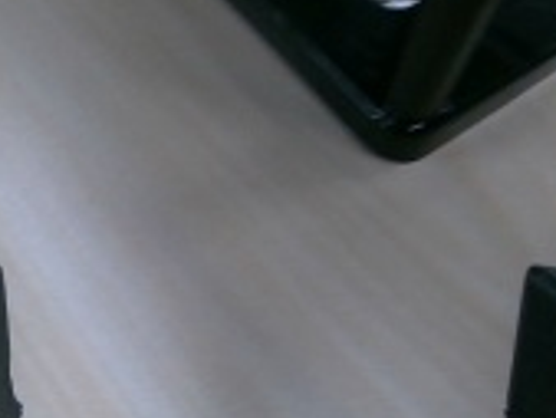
### Find the depth of the surface at (498, 215). Use a full sentence.
The depth of the surface at (498, 215) is 0.199 m.

### closer to camera: the surface at (116, 399) or the surface at (347, 235)? Use a full sentence.
Between the surface at (347, 235) and the surface at (116, 399), the nearer to the camera turns out to be the surface at (116, 399).

### The surface at (37, 77) and the surface at (166, 297): which is further from the camera? Use a full sentence.
Between the surface at (37, 77) and the surface at (166, 297), the one lying at greater depth is the surface at (37, 77).

### Work out how far the surface at (268, 185) is from the camera's viewpoint. Use a full sentence.
The z-distance from the camera to the surface at (268, 185) is 0.195 m.

### Can you tell how far the surface at (537, 106) is from the camera? Use a full sentence.
The surface at (537, 106) lies at roughly 0.219 m from the camera.

### Now find how far the surface at (498, 215) is from the surface at (347, 235). Use a full sentence.
Measured point to point, the surface at (347, 235) and the surface at (498, 215) are 0.042 m apart.

